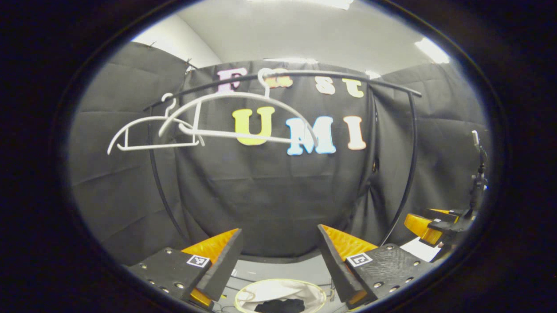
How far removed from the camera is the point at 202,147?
3.223ft

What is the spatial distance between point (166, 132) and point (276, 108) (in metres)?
0.965

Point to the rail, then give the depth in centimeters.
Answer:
[306, 73], 27.7 centimeters

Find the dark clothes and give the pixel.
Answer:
[280,306]

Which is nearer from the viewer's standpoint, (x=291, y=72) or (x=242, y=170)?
(x=291, y=72)

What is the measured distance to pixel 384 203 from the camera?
2.783 feet

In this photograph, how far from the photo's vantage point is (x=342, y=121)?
1022mm

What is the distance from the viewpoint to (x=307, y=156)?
100.6 cm

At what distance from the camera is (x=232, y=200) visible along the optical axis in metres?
1.029

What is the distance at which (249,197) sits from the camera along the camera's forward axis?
1.025 m

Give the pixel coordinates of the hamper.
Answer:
[300, 291]

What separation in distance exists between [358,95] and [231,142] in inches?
46.25

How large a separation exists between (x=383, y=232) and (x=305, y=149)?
1.055m

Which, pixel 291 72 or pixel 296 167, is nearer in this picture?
pixel 291 72

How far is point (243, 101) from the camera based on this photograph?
1.008 m

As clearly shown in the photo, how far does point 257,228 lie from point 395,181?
47.70 inches

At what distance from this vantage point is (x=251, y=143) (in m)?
1.007

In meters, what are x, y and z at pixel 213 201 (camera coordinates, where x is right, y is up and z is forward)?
(-0.541, -0.418, 1.030)

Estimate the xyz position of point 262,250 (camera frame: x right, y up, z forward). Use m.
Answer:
(-0.159, -1.059, 1.105)

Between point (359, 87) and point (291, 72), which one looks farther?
point (359, 87)
